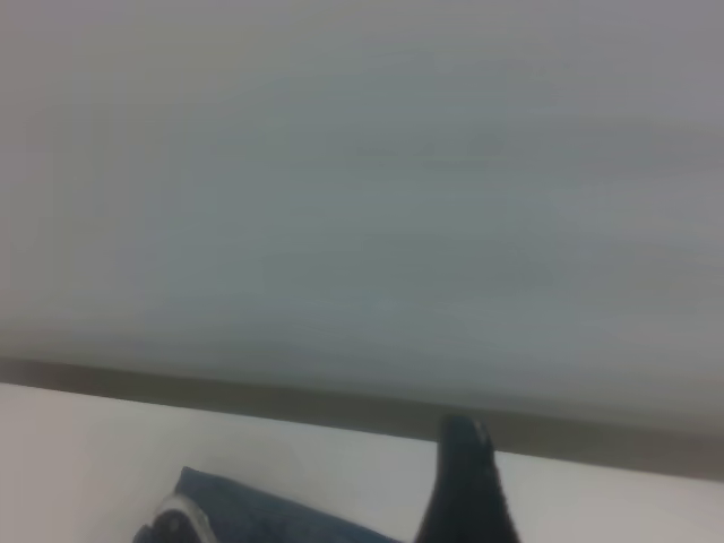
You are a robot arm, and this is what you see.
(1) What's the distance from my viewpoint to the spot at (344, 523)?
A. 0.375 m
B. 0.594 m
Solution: B
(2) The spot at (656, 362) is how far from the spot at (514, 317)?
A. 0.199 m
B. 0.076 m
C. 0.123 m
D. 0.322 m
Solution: C
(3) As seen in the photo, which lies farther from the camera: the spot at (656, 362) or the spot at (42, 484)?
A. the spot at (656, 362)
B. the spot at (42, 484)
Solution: B
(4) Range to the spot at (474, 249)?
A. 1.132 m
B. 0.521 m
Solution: B
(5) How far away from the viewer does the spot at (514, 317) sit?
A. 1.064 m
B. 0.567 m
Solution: B
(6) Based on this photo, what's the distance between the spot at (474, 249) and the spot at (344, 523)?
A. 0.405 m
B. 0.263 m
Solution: B
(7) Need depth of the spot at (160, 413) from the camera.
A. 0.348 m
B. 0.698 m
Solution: B
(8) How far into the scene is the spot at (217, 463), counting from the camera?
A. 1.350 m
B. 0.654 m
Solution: B
